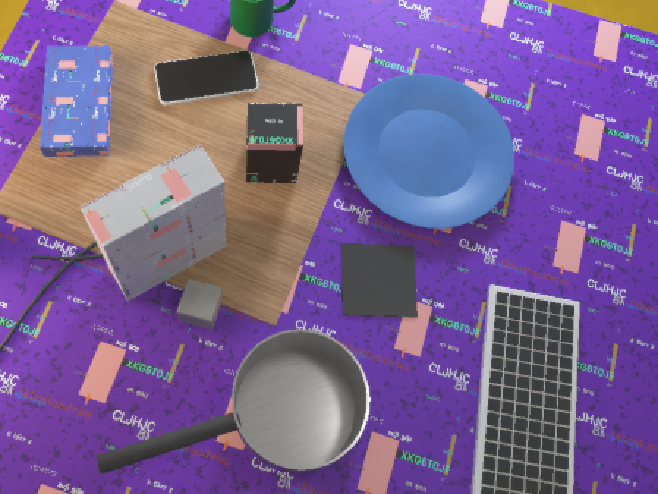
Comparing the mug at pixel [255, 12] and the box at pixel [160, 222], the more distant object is the mug.
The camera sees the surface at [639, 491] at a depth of 106.9 cm.
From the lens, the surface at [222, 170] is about 115.5 cm away.
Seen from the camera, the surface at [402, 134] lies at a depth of 120.7 cm.
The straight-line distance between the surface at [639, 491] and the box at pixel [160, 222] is 72.1 cm.
